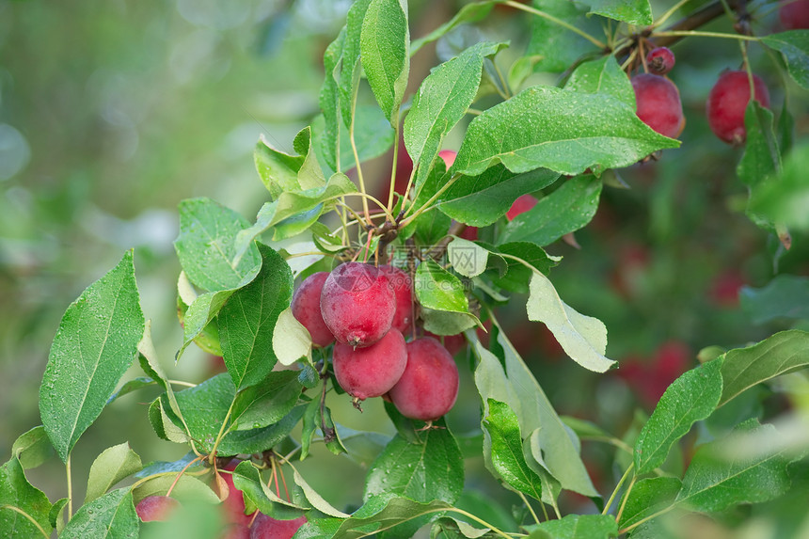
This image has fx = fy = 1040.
how far the green leaf seen at [558, 134] from the apple cluster seen at [376, 339]
Answer:
100mm
Need to know how long the apple cluster seen at [376, 339] is before moving on.
Answer:
73mm
How far does the camera sit from the green leaf seen at [558, 134]?
Answer:
375mm
What depth does the camera see the apple cluster seen at [376, 339] at?
Answer:
386mm
Along its longest axis, how long is the green leaf seen at [558, 134]?
Answer:
76mm
Width of the small crabapple seen at [357, 304] please.
Answer:
27mm
i need the depth for the small crabapple seen at [357, 304]
Answer:
376mm
